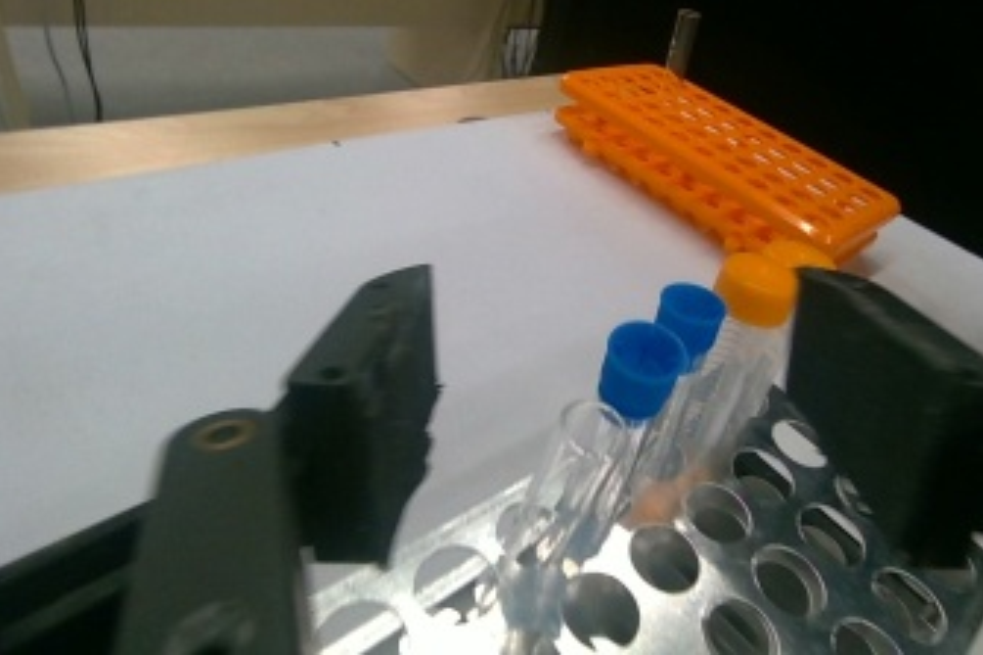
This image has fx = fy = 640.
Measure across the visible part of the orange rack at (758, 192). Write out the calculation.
Actual span ≈ 24.3 cm
Edge pixels: (560, 83), (858, 248)
Apparent span = √((858 − 560)² + (248 − 83)²) = 341 px
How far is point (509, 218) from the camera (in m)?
0.40
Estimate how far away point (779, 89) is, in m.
1.20
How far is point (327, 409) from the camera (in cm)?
7.1
